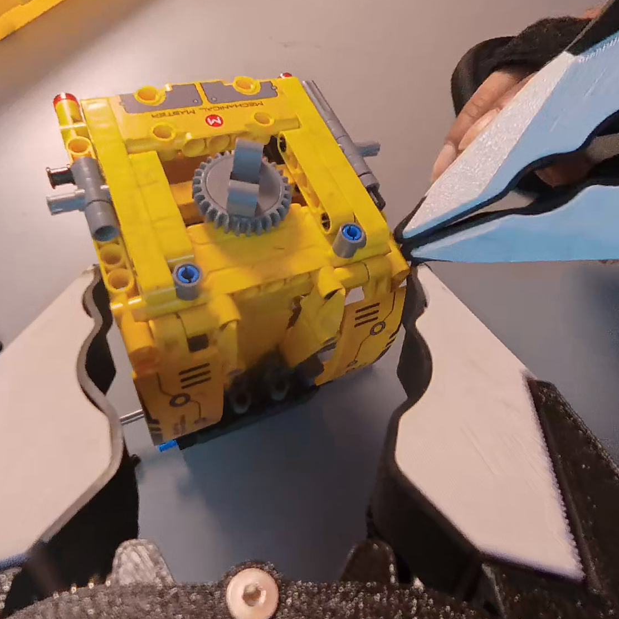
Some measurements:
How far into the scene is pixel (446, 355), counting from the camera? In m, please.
0.100 metres.
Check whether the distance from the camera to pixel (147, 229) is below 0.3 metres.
Yes.
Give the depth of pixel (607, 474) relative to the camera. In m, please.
0.076 metres.
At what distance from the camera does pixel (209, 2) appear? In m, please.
0.320 metres.
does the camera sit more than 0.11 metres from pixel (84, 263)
Yes.
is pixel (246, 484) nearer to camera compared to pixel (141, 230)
No.
